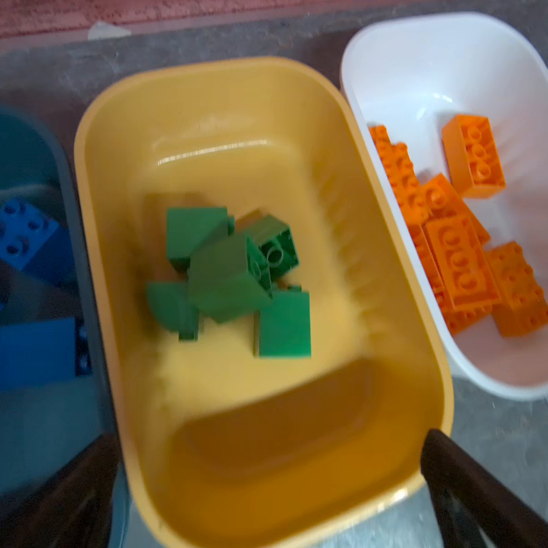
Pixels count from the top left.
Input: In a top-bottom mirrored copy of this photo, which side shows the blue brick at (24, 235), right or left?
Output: Left
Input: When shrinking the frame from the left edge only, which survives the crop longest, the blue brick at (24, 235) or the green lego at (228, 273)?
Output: The green lego
